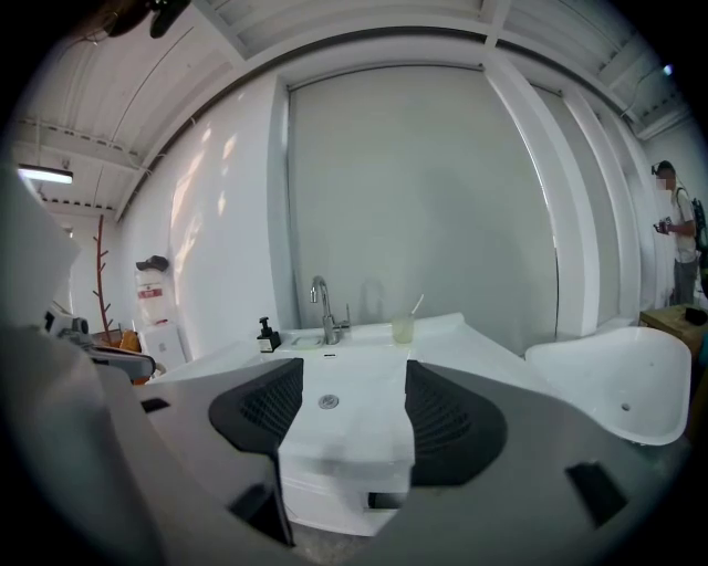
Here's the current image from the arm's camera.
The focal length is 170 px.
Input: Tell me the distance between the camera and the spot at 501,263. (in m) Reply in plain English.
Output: The spot at 501,263 has a depth from the camera of 0.656 meters.
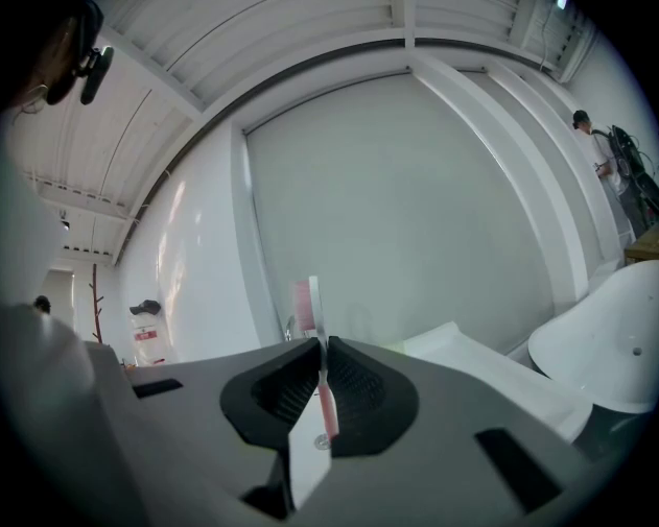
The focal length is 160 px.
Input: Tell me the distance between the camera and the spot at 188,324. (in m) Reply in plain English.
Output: The spot at 188,324 has a depth from the camera of 0.770 meters.
